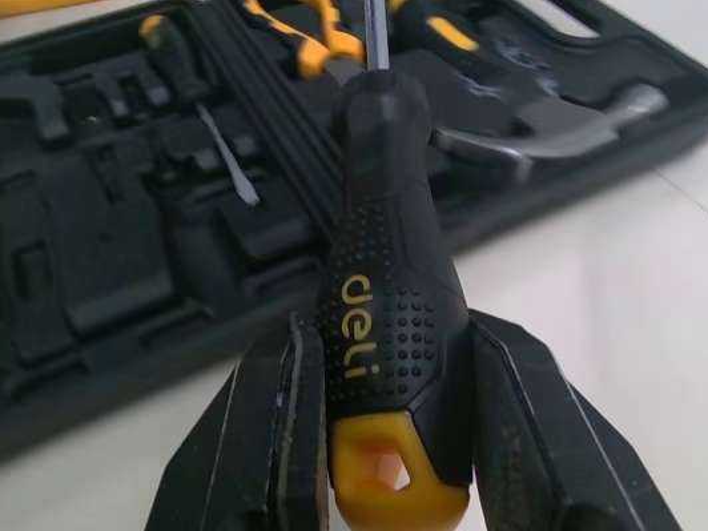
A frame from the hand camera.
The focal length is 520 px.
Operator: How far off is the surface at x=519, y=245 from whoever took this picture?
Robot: approximately 22.0 cm
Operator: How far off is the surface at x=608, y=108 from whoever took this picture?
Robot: approximately 23.7 cm
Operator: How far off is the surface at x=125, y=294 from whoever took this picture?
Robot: approximately 19.3 cm
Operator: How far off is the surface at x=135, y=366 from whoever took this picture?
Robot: approximately 16.8 cm
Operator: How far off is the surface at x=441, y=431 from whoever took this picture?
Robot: approximately 7.7 cm
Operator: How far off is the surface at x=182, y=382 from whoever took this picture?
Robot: approximately 18.8 cm
